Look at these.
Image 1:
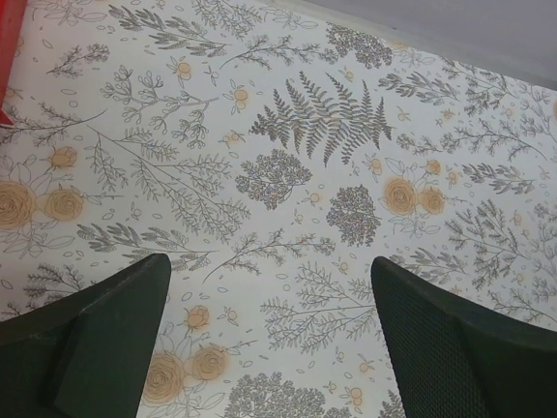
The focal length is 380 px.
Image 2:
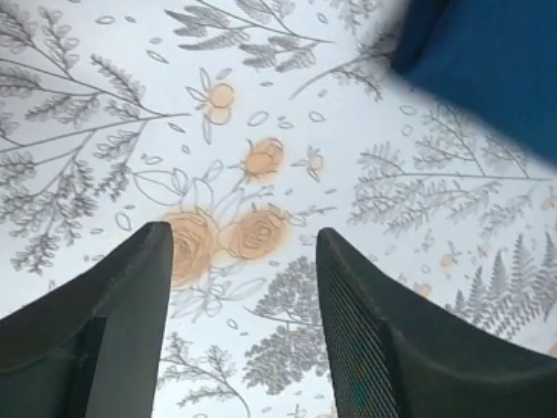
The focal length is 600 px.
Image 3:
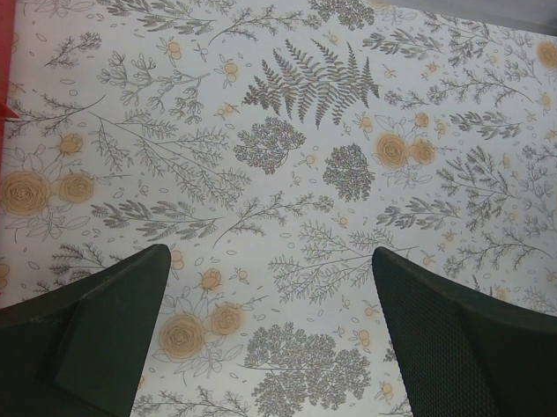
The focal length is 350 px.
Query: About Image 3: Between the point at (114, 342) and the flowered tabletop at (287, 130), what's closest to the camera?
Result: The point at (114, 342)
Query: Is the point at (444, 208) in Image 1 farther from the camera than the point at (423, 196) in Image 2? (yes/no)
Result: Yes
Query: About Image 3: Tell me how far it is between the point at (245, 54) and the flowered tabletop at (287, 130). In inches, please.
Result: 3.5 inches
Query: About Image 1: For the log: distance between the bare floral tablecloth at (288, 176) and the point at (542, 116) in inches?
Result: 14.2 inches
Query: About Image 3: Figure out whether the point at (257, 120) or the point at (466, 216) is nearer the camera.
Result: The point at (257, 120)
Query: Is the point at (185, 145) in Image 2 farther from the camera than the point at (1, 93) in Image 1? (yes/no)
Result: No
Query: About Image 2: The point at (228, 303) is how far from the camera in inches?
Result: 11.6 inches
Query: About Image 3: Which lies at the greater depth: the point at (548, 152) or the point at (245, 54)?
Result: The point at (548, 152)
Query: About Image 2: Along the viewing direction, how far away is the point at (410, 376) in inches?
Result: 2.5 inches
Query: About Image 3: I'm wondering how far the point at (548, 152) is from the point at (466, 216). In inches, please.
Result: 6.3 inches
